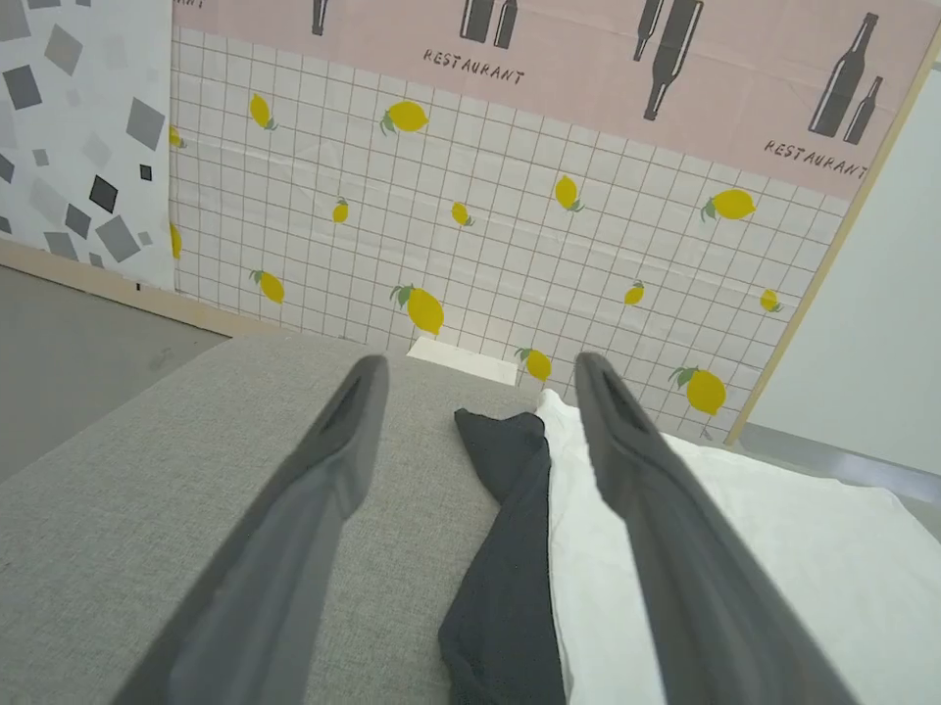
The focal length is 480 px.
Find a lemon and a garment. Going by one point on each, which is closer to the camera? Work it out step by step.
Lemon: at (705, 393), depth ≈ 97.7 cm
Garment: at (496, 634), depth ≈ 24.3 cm
Compare the depths: 24.3 < 97.7
Closer: garment
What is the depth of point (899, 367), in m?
1.056
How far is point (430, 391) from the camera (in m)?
0.455
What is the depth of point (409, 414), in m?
0.412
